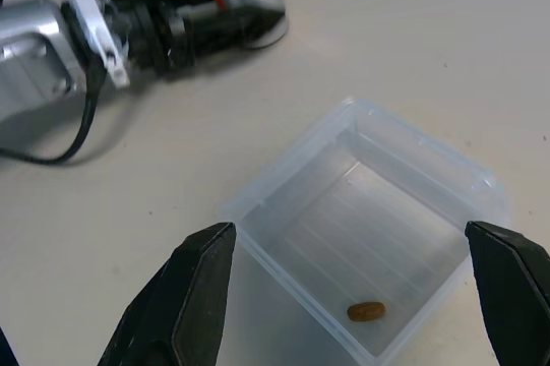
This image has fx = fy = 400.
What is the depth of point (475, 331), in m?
0.207
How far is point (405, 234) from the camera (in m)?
0.243
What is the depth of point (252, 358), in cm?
22.0
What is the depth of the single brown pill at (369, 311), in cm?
21.5
